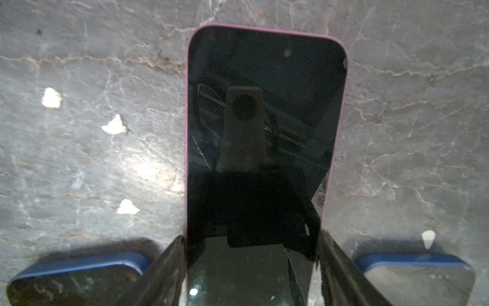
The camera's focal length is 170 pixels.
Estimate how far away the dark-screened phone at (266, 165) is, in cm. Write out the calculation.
Physical size ≈ 7.7 cm
Edges: (187, 165), (329, 166)
Size in the image = √((329 − 187)² + (166 − 165)²) = 142 px
Distance from the camera = focal length × physical size ÷ size in the image = 170 × 7.7 ÷ 142 = 9.2 cm
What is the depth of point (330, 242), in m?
0.086
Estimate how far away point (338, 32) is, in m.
0.084
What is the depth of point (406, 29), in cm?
8.6
